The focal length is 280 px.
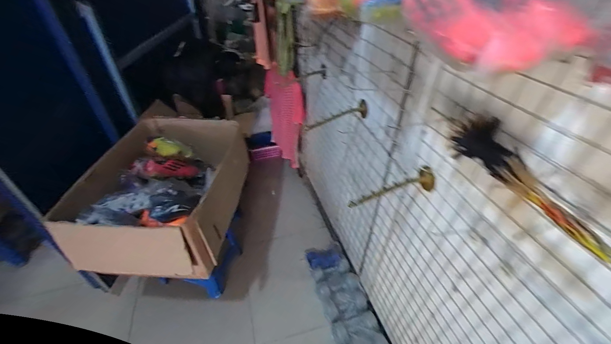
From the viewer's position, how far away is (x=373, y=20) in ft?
1.826

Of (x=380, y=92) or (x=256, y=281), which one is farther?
(x=256, y=281)

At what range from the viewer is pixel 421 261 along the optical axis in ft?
3.050

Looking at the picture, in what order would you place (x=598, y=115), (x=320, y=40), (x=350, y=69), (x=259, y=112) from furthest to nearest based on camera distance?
(x=259, y=112), (x=320, y=40), (x=350, y=69), (x=598, y=115)

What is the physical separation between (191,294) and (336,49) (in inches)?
59.87

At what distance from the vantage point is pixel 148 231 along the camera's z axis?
0.941m

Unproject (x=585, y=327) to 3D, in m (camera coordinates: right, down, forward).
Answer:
(0.490, 0.272, 0.485)

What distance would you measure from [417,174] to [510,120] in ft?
1.102

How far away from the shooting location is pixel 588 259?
460 mm

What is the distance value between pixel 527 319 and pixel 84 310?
186.7cm

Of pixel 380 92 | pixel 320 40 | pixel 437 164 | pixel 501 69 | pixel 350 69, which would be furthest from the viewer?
pixel 320 40

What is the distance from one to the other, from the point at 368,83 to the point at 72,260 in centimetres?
123.3

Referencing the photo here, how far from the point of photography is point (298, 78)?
167.4cm

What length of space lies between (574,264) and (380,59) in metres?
0.718

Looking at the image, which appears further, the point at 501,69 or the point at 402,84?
the point at 402,84

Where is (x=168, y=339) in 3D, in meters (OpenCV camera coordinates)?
(-0.768, 0.937, 1.555)

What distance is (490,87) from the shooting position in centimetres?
56.5

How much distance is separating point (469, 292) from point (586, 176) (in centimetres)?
44.7

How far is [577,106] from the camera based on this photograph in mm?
425

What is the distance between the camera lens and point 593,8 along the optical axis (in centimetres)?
39.4

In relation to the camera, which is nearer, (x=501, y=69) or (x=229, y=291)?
(x=501, y=69)

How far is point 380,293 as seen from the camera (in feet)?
4.292

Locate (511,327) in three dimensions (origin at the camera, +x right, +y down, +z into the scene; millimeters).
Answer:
(475, 358, 639)
